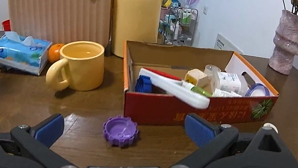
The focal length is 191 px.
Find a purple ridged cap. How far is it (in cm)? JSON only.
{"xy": [120, 131], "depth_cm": 30.4}
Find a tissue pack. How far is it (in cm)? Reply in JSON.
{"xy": [22, 54], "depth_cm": 40.2}
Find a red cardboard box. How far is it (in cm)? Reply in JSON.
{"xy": [159, 109], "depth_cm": 30.3}
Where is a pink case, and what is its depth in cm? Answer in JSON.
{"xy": [60, 8], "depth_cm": 47.1}
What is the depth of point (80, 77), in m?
0.381
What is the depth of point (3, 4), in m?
2.437
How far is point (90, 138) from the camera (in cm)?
28.9
